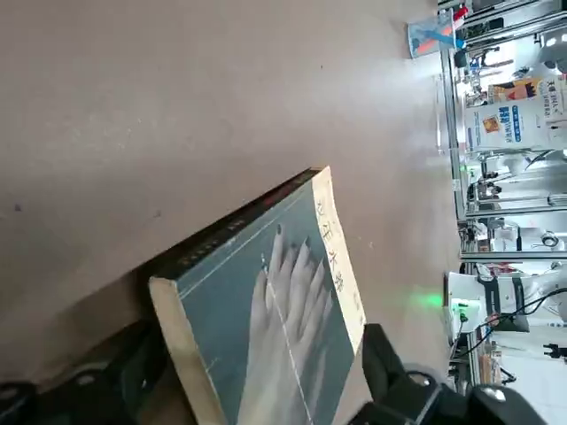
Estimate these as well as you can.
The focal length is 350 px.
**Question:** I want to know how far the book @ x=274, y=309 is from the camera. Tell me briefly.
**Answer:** Around 19.0 centimeters.

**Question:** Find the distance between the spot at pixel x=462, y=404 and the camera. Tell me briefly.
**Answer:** Looks like 9.3 centimeters.

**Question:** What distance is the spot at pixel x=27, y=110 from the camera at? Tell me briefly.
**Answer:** Somewhere near 11.6 centimeters.

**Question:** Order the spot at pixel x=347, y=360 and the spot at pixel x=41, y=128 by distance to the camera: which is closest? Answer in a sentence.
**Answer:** I'd say the spot at pixel x=41, y=128.

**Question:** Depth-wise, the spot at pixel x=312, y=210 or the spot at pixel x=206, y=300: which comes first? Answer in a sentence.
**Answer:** The nearer one is the spot at pixel x=206, y=300.

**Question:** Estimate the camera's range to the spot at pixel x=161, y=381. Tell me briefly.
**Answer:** Approximately 15.6 centimeters.

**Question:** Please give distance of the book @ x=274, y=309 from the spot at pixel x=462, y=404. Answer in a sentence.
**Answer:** They're about 11.1 centimeters apart.

